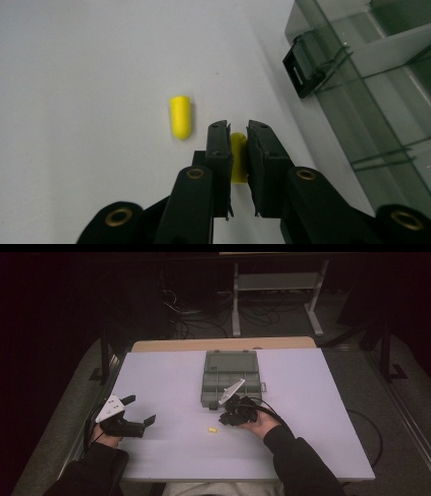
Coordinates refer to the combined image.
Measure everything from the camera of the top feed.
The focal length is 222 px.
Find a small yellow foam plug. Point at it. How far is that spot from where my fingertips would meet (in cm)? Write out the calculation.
Where the fingertips would meet: pixel (232, 134), depth: about 11.2 cm
Small yellow foam plug: pixel (238, 154), depth: about 8.9 cm
Ahead = object depth - fingertip depth = 8.9 - 11.2 = -2.3 cm
Right of the fingertips: about 0.1 cm
Down from the fingertips: about 0.7 cm
Straight-line distance = sqrt(ahead^2 + right^2 + down^2) = sqrt((-2.3)^2 + 0.1^2 + 0.7^2) = 2.4 cm
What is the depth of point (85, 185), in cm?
12.9
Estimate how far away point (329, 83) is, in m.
0.11
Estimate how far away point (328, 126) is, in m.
0.13
